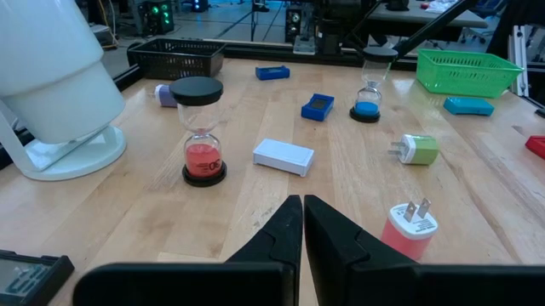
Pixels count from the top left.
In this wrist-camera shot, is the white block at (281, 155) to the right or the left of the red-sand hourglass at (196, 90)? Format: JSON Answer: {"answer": "right"}
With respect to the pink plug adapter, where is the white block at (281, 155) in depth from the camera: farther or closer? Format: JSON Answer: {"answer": "farther"}
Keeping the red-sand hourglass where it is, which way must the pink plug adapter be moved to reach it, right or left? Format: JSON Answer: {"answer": "left"}
